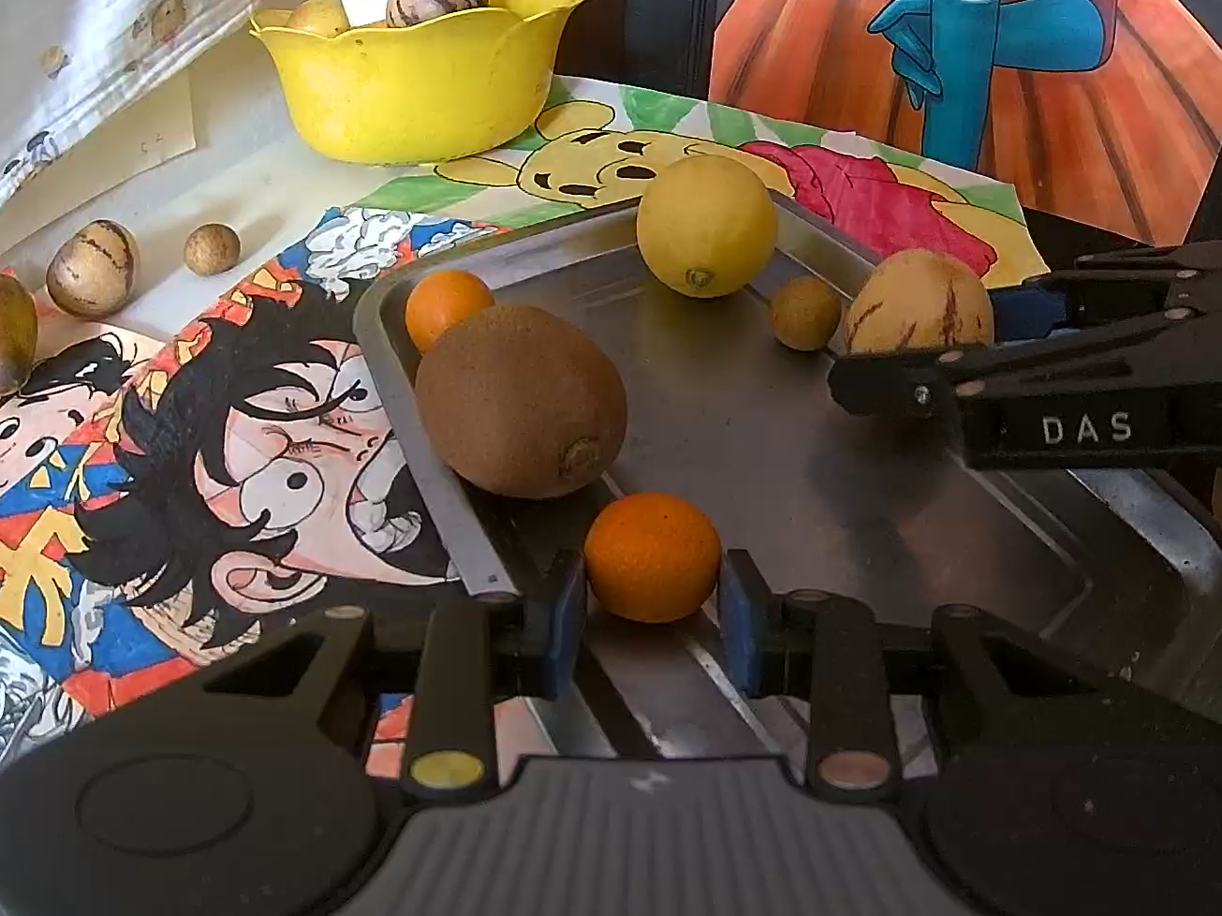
[request] Which of the small tan ball-shaped fruit or the metal tray is the shorter distance from the camera?
[reply] metal tray
[request] From the camera's point of view, is the brown kiwi or the yellow bowl farther away?
[reply] yellow bowl
[request] ok so the lemon and the small orange, which one is further away from the camera in this shot
[reply] lemon
[request] I need the width of the lemon. I need it in cm. Number only.
[reply] 5.5
[request] Give me the width of the brown kiwi, please. I need it in cm. Number only.
[reply] 5.9
